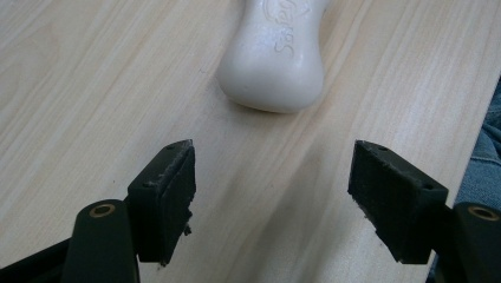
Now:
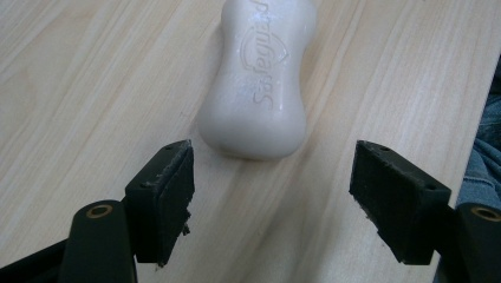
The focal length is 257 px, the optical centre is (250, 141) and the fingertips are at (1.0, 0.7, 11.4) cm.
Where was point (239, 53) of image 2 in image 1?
[262, 6]
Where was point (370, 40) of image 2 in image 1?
[388, 8]
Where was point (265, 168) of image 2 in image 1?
[281, 123]
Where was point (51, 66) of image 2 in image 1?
[75, 22]
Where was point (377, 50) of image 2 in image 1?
[395, 18]
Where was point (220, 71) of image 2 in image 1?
[242, 24]
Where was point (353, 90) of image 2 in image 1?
[370, 55]
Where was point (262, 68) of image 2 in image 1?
[284, 20]
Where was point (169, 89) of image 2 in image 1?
[189, 46]
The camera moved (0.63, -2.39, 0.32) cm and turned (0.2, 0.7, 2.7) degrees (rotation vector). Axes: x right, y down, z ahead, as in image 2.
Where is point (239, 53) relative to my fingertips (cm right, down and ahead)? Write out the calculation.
In image 1: (262, 6)
Lens distortion: small
Without the rotation = (262, 6) rotated by (-0.2, -0.7, -2.7) degrees = (253, 7)
Parallax in y = 7 − 53 = -46 px
Pixels from centre = 7 − 141 = -134 px
Depth = (focal length × move down − pixels from centre × move ahead) ÷ parallax = (257 × (-2.39) − (-134) × 0.32) ÷ (-46) = (-614.23 − (-42.88)) ÷ (-46) = -571.35 ÷ (-46) = 12.4 cm
Right of the camera = (x − centre x) × depth ÷ focal length = (239 − 250) × 12.4 ÷ 257 = -0.5 cm
Down from the camera = (y − centre y) × depth ÷ focal length = (53 − 141) × 12.4 ÷ 257 = -4.2 cm
Offset = (right, down, depth) − fingertips = (-0.5, -4.2, 12.4) − (1.0, 0.7, 11.4) = (-1.5, -4.9, 1.0) cm
Would closing now pinch that exact spot? no
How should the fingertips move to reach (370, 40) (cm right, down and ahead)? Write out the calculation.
In image 1: (388, 8)
Lens distortion: small
Without the rotation = (388, 8) rotated by (-0.2, -0.7, -2.7) degrees = (377, 4)
Parallax in y = 4 − 40 = -36 px
Pixels from centre = 4 − 141 = -137 px
Depth = (focal length × move down − pixels from centre × move ahead) ÷ parallax = (257 × (-2.39) − (-137) × 0.32) ÷ (-36) = (-614.23 − (-43.84)) ÷ (-36) = -570.39 ÷ (-36) = 15.8 cm
Right of the camera = (x − centre x) × depth ÷ focal length = (370 − 250) × 15.8 ÷ 257 = 7.4 cm
Down from the camera = (y − centre y) × depth ÷ focal length = (40 − 141) × 15.8 ÷ 257 = -6.2 cm
Offset = (right, down, depth) − fingertips = (7.4, -6.2, 15.8) − (1.0, 0.7, 11.4) = (6.4, -6.9, 4.4) cm
Would closing now pinch that exact spot? no
